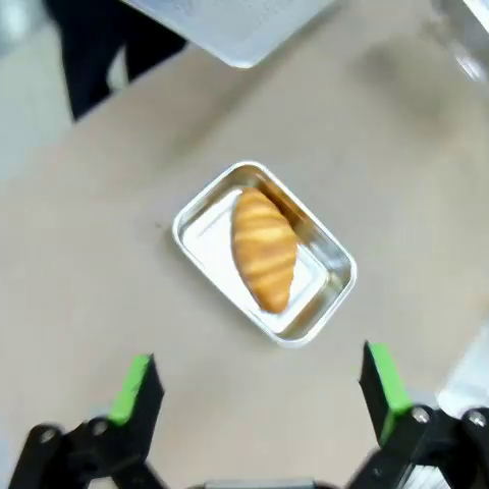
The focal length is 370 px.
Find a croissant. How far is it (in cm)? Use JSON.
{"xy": [265, 239], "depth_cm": 38.9}
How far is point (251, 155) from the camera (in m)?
0.453
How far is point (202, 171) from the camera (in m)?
0.434
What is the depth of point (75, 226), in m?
0.386
